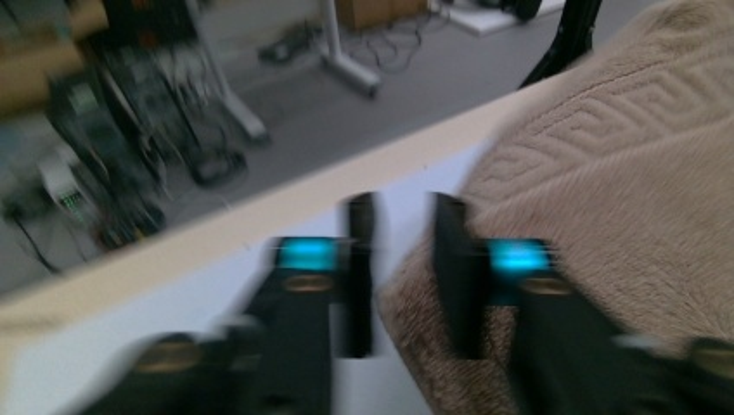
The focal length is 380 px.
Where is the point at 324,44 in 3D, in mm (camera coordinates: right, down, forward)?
(-235, -901, 2061)

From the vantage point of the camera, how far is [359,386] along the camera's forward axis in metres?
0.253

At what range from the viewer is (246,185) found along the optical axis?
129.1cm

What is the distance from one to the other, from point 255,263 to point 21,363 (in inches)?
7.40

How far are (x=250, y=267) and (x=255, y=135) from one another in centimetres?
124.1

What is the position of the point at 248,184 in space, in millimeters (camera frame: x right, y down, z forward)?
(-410, -81, 1295)

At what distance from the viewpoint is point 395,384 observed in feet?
0.826

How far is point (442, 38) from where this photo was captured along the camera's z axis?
6.619 feet

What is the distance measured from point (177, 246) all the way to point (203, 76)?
4.157ft

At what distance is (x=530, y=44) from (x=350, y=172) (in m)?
1.886

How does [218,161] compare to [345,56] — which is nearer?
[218,161]

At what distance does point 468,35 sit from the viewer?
2.027m

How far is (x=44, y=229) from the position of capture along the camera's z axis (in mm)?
1181

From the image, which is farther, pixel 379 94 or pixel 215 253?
pixel 379 94

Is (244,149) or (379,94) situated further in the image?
(379,94)

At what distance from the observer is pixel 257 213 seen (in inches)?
15.02

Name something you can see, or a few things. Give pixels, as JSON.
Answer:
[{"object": "towel", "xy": [624, 172]}]

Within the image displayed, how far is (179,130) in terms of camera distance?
1.368 metres
